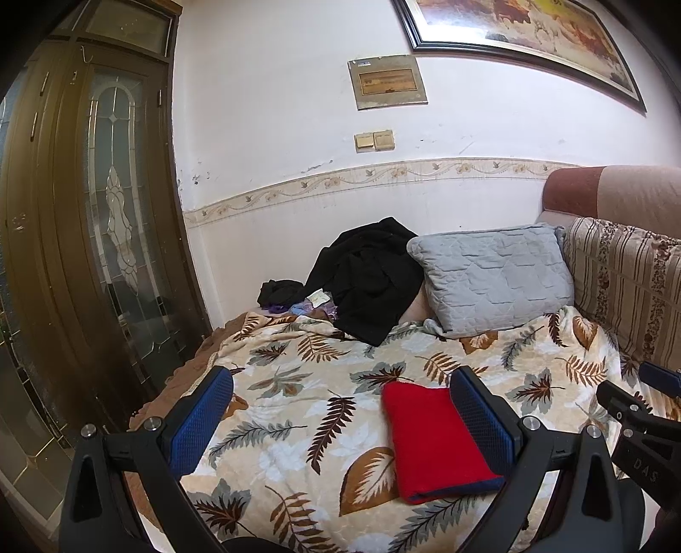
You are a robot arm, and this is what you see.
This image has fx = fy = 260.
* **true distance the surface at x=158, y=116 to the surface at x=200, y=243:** 31.9 inches.
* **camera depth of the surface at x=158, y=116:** 35.8 inches.
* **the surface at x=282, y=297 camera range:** 44.9 inches.
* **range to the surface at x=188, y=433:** 2.7 inches.
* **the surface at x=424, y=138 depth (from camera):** 38.2 inches.
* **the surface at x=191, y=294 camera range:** 50.0 inches.
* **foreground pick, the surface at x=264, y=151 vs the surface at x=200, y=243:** The surface at x=264, y=151.
